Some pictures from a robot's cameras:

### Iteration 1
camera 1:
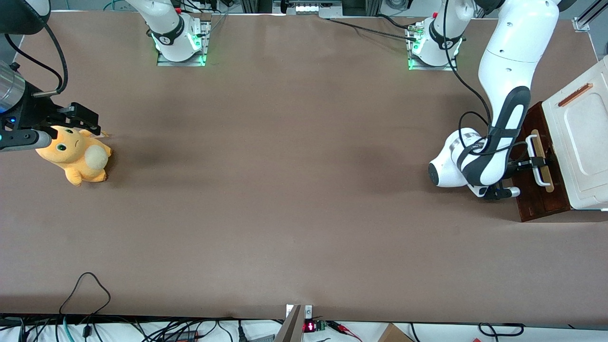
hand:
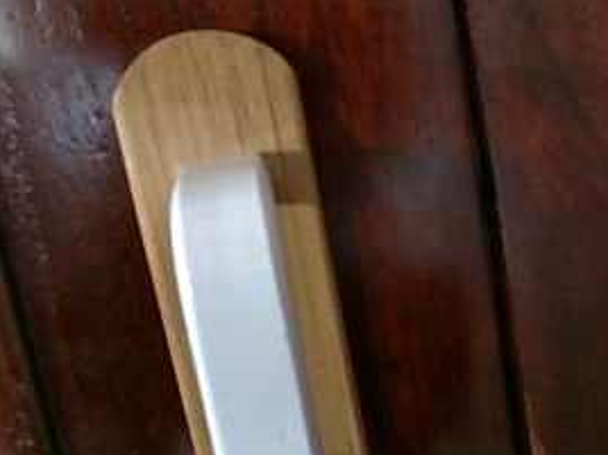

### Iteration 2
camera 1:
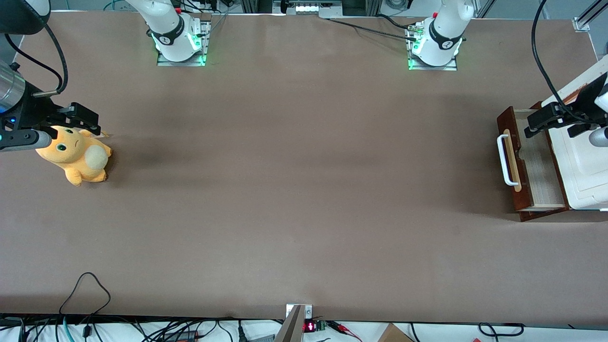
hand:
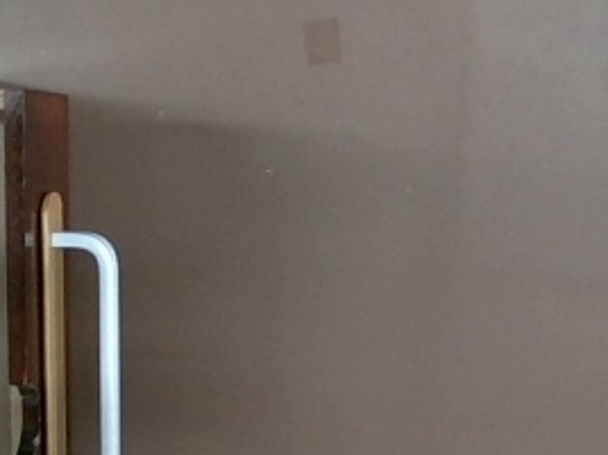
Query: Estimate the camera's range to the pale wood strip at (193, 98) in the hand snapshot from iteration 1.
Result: 14.1 centimetres
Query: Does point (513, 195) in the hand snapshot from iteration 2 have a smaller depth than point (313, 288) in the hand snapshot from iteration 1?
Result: No
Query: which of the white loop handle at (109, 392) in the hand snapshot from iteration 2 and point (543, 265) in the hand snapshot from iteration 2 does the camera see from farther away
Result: Point (543, 265) in the hand snapshot from iteration 2
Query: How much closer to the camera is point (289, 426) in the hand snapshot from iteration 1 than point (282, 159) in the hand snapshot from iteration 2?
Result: 48.2 centimetres
